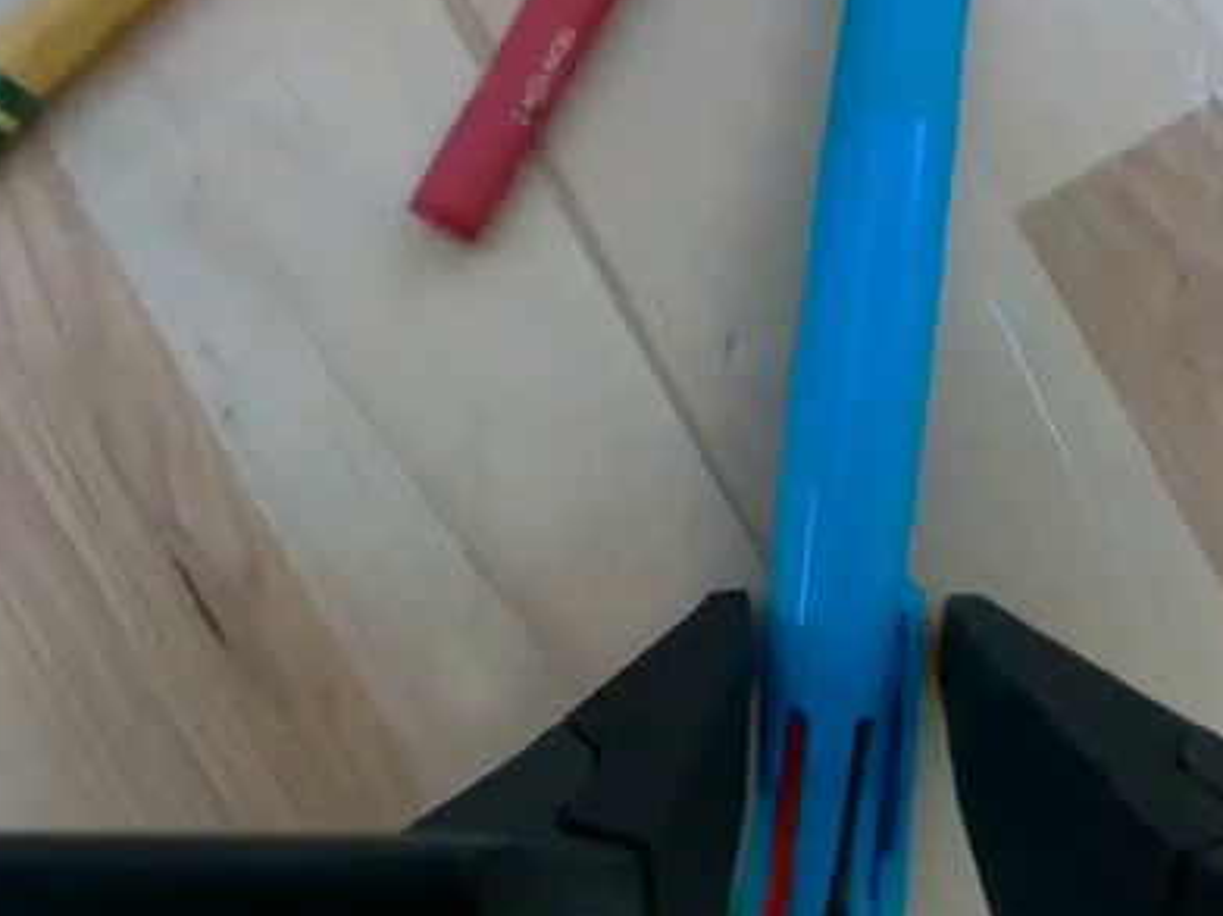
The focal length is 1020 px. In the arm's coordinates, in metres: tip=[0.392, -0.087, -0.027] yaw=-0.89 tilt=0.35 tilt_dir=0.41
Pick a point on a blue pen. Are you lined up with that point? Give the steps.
Blue pen: at (864, 370)
Where the gripper would land: (850, 650)
Error right in the image ~ -0.004 m
Error up in the image ~ 0.028 m
Image right, in the arm's axes = (cos(yaw), sin(yaw)) = (cos(-0.89), sin(-0.89)) = (0.629, -0.777)
Image up, in the arm's axes = (-sin(yaw), cos(yaw)) = (0.777, 0.629)
Move = error right * image right + error up * image up = -0.004 * (0.629, -0.777) + 0.028 * (0.777, 0.629) = (0.019, 0.021) m
New position = tip + move = (0.392, -0.087) + (0.019, 0.021) = (0.411, -0.066) m
Distance to move = sqrt(0.019**2 + 0.021**2) = 0.028 m
Lined up (within 0.02 m)? 0.028 >= 0.02, so no
